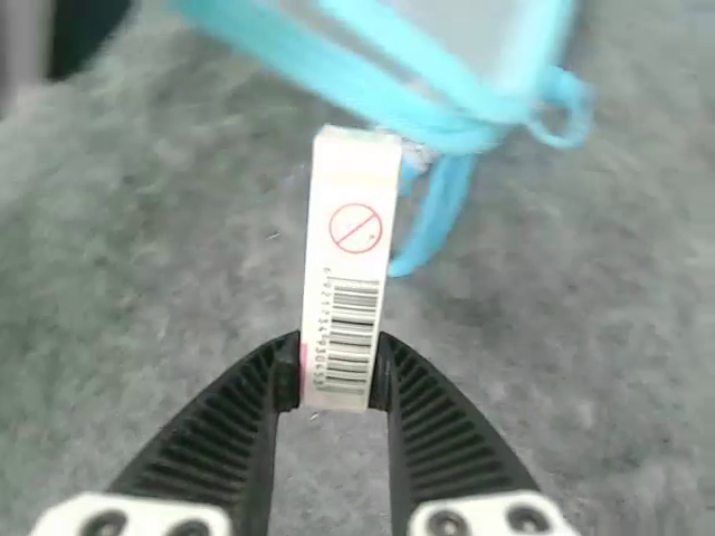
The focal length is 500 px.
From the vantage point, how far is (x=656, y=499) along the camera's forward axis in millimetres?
230

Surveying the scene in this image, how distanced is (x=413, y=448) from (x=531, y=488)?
2.2 centimetres

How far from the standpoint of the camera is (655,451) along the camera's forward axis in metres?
0.23

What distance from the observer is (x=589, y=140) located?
21.6 centimetres

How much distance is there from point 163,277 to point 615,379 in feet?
0.65

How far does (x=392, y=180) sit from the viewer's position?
97 millimetres

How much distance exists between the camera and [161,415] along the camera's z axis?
0.21m

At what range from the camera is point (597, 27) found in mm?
212

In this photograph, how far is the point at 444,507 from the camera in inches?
3.06

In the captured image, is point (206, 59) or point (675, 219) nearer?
point (206, 59)

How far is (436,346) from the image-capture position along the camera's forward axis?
217mm

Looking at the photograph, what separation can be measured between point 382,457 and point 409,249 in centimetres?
9.1

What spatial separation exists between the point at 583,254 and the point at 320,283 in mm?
151

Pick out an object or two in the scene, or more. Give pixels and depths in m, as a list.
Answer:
- white barcode tag (349, 279): 0.109 m

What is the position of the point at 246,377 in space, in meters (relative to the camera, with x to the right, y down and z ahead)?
(-0.026, 0.024, 0.108)

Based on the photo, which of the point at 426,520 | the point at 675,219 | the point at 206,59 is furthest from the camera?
the point at 675,219

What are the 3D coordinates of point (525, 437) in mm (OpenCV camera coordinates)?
(69, 74, 223)
